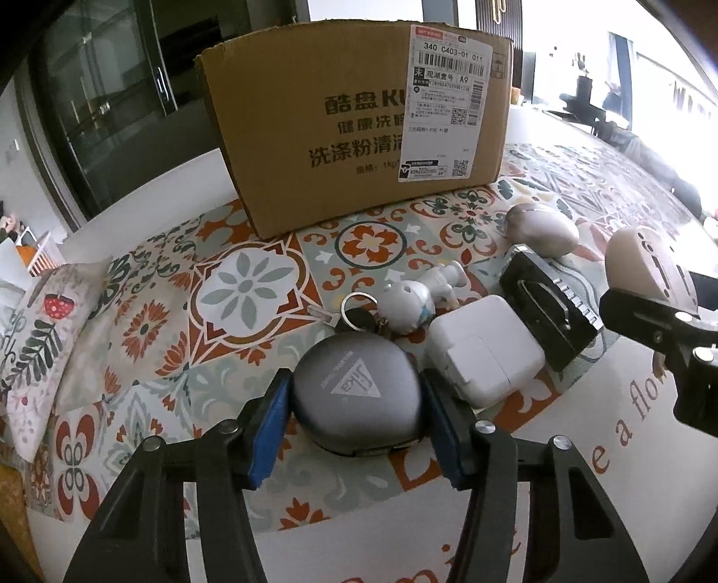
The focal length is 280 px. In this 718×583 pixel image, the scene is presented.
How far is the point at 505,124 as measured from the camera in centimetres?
17.9

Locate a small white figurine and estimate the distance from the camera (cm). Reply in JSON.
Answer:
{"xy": [418, 296], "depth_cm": 12.8}

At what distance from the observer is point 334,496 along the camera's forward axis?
0.319 feet

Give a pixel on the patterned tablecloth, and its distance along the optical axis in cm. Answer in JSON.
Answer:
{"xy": [251, 292], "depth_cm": 17.4}

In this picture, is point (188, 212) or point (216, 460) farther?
point (188, 212)

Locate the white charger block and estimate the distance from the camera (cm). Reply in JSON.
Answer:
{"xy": [483, 354], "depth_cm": 10.0}

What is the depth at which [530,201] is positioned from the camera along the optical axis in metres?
0.217

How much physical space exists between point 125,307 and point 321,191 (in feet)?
0.654

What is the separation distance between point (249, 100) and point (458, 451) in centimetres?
19.8

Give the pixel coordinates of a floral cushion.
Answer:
(41, 341)

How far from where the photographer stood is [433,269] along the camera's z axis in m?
0.143

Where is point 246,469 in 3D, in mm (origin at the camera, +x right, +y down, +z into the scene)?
(-30, 46, 63)

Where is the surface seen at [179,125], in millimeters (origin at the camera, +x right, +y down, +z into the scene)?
(-382, -388, 410)

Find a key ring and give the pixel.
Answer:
[355, 305]

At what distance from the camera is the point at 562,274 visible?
0.156 metres

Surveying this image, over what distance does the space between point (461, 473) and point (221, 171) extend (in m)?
0.431

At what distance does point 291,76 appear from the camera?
0.390 feet

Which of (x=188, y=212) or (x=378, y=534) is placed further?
(x=188, y=212)

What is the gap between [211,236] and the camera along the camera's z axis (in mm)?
225

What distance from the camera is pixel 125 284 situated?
20.3 cm

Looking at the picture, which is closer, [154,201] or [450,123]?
[450,123]

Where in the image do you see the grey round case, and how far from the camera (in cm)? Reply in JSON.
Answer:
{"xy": [359, 397], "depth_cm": 9.9}

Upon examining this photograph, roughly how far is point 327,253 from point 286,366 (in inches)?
3.40
